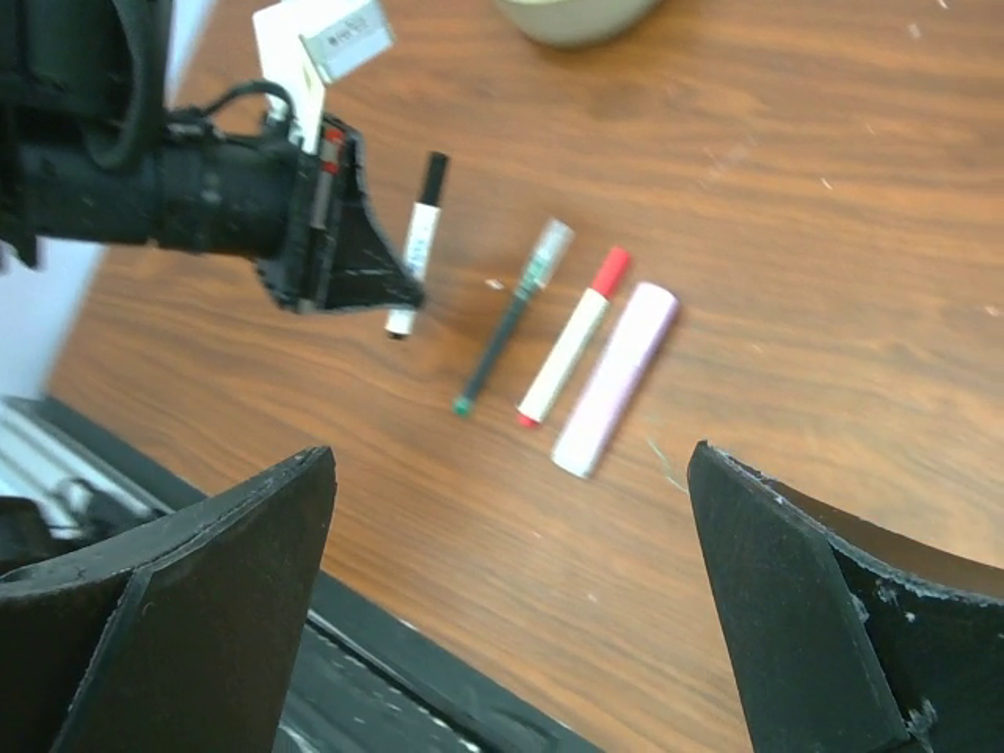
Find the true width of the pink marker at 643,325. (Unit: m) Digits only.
0.024
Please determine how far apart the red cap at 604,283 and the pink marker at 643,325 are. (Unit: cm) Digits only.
4.2
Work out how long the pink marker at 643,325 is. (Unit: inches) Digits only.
4.6
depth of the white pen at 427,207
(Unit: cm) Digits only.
36.8
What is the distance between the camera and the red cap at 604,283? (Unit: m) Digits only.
0.376
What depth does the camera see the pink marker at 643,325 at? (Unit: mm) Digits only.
352
